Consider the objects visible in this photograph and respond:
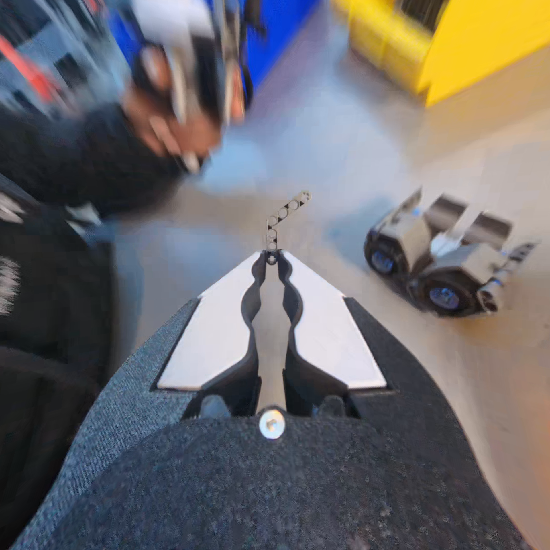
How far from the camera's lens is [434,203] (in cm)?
17.7

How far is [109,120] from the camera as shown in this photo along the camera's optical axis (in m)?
0.27

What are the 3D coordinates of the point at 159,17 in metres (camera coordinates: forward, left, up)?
(0.118, 0.059, 0.132)

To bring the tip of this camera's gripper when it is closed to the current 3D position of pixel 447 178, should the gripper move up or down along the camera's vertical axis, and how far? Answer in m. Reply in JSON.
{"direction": "up", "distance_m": 0.070}

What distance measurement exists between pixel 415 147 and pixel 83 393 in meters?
0.39

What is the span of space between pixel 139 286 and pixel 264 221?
0.564 feet

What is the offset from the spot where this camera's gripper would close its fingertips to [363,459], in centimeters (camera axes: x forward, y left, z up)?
(-10.6, -1.8, -5.1)

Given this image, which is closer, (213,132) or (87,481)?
(87,481)

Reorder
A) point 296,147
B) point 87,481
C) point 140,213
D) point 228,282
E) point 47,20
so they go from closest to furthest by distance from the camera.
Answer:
point 87,481 → point 228,282 → point 296,147 → point 140,213 → point 47,20

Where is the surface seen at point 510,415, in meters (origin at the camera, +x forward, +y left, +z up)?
(0.134, -0.137, -0.082)

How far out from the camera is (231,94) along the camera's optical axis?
0.16 metres

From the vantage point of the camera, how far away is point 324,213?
9.11 inches

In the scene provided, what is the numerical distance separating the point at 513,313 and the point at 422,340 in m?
0.06

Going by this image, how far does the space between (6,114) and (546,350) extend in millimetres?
549

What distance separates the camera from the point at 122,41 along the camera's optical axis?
30.5 centimetres

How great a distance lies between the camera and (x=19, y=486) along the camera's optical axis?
0.17m

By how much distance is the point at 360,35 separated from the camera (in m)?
0.26

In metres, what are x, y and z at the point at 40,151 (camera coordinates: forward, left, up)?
(0.287, 0.292, 0.154)

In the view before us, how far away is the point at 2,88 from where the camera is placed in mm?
2204

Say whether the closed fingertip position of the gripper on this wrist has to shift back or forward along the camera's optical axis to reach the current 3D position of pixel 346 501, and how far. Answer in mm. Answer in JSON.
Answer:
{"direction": "back", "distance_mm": 112}

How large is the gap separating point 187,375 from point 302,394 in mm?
37

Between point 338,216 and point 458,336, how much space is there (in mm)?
136

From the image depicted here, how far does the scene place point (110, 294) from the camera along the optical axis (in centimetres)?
27.9

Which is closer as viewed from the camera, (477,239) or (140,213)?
(477,239)

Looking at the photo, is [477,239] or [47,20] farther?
[47,20]

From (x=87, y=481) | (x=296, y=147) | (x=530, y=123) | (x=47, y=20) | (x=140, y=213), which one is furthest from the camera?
(x=47, y=20)

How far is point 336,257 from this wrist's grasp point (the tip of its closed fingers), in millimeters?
80
